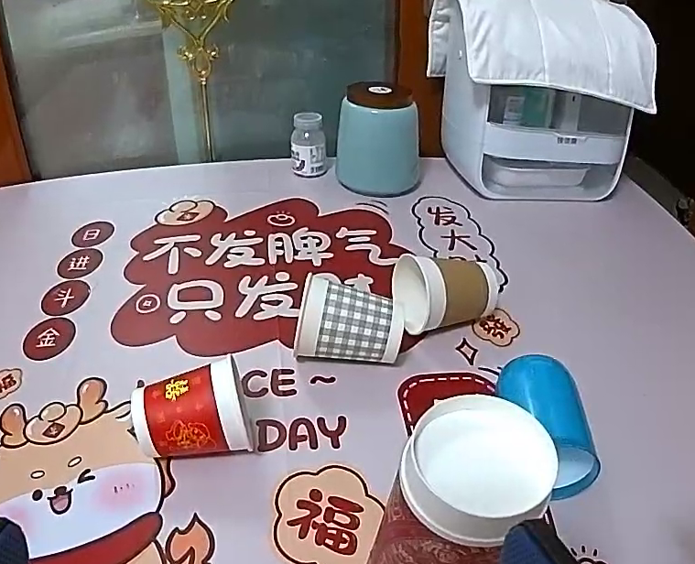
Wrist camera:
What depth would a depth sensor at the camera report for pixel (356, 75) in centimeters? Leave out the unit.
85.9
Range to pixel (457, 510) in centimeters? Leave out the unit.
19.5
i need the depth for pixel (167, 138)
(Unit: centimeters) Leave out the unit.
86.6
